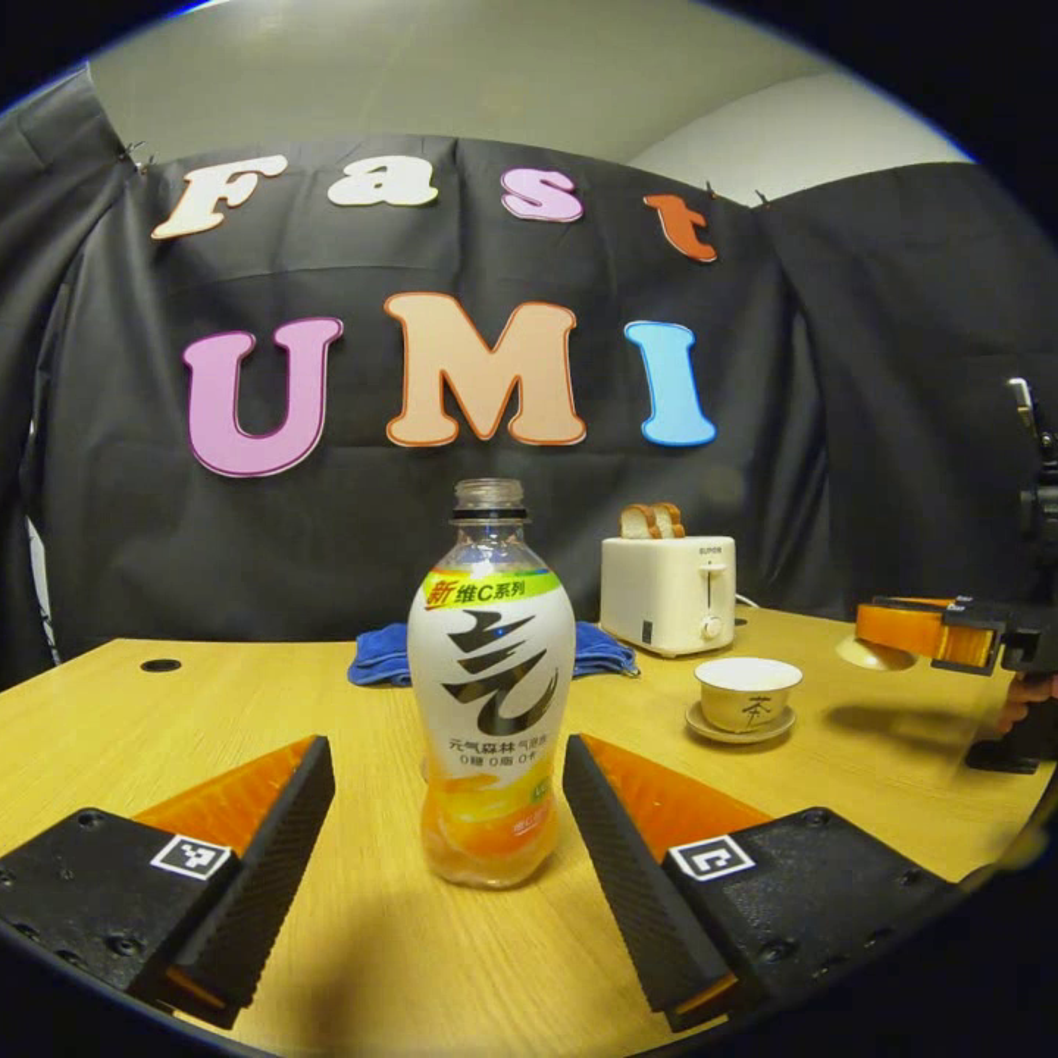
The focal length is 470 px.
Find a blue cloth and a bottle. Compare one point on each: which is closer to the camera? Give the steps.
Blue cloth: at (376, 666), depth ≈ 51.3 cm
Bottle: at (488, 619), depth ≈ 15.6 cm
Compare the depths: 15.6 < 51.3
Answer: bottle
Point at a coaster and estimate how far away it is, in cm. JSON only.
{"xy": [697, 717], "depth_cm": 31.5}
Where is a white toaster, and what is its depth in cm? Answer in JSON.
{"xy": [664, 575], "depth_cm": 55.9}
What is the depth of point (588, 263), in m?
0.853
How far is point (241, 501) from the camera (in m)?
0.766
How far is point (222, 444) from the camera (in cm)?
75.7
